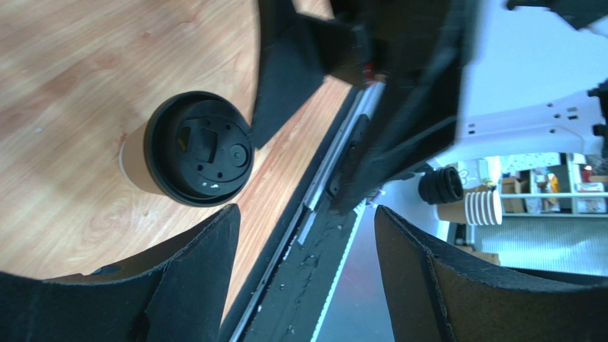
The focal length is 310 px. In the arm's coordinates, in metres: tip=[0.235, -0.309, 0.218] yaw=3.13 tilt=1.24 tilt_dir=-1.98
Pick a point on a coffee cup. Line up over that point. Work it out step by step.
Coffee cup: pixel (196, 148)
Spot straight below the gripper: (138, 220)
Error right in the picture ≈ -0.006 m (measured parallel to the ground, though from here the point appears right of the landing spot)
Error up in the picture ≈ 0.049 m
Picture right, in the arm's axes = (cos(yaw), sin(yaw)) = (cos(3.13), sin(3.13)) = (-1.000, 0.012)
Picture up, in the arm's axes = (-sin(yaw), cos(yaw)) = (-0.012, -1.000)
Move = error right × picture right + error up × picture up = -0.006 × (-1.000, 0.012) + 0.049 × (-0.012, -1.000) = (0.005, -0.049) m
New position = tip + move = (0.235, -0.309) + (0.005, -0.049) = (0.240, -0.358) m
Distance to move = √(0.005² + (-0.049)²) = 0.049 m
Already lined up (within 0.02 m)? 0.049 ≥ 0.02, so no
